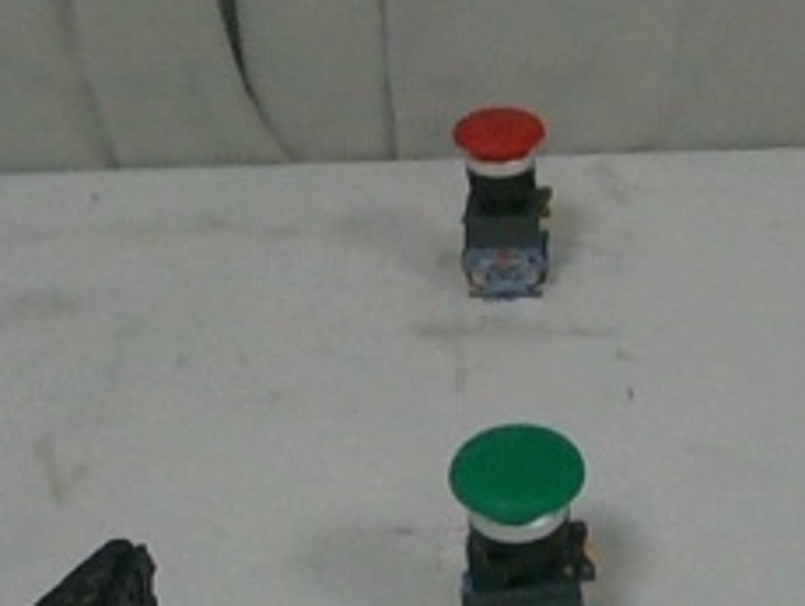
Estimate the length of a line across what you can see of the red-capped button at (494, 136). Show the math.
Real size ≈ 3.7 cm
Edges: (453, 136), (544, 136)
Size in pixels = 544 − 453 = 91 px
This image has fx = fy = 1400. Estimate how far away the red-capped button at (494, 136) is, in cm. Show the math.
Distance = focal length × real size / size in pixels = 1400 × 3.7 / 91 = 56.9 cm
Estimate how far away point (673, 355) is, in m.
0.566
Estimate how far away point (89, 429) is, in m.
0.535
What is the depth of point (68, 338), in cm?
58.8
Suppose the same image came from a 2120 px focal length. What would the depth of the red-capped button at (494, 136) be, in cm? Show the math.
Distance = focal length × real size / size in pixels = 2120 × 3.7 / 91 = 86.2 cm
